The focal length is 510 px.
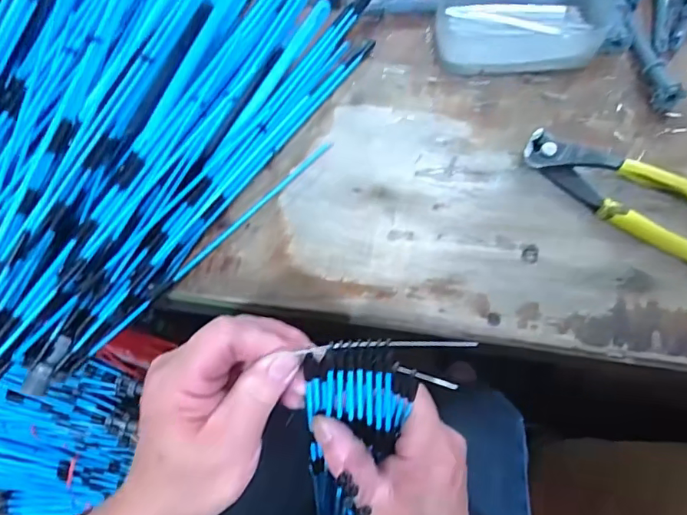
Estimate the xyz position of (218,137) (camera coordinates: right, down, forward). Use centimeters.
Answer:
(-7.9, -7.6, 33.2)

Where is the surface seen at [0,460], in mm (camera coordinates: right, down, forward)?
(-586, 349, 884)

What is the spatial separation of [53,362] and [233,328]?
12.6cm

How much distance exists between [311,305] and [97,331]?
0.125 metres

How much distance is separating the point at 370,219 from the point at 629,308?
173 mm

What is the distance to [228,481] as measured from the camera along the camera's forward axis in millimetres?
228

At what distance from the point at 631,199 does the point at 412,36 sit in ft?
0.664

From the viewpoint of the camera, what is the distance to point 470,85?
38.6 centimetres

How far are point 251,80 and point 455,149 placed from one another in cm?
14.6

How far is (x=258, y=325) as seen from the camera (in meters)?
0.248

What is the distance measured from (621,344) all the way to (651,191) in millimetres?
111

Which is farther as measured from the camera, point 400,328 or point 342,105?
point 342,105

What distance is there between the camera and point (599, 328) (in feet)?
1.024

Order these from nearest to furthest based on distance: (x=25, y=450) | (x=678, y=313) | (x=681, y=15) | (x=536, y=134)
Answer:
(x=678, y=313) → (x=536, y=134) → (x=681, y=15) → (x=25, y=450)

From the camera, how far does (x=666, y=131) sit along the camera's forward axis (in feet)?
1.196

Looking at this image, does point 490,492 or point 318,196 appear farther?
point 490,492

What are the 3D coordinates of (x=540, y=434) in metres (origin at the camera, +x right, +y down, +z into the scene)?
(0.301, 0.269, 0.764)

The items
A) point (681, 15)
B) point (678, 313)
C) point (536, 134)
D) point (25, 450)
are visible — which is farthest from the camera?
point (25, 450)

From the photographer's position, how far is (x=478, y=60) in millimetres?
383

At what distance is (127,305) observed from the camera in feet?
1.010

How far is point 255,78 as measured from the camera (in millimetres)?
338

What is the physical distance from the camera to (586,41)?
0.372 m
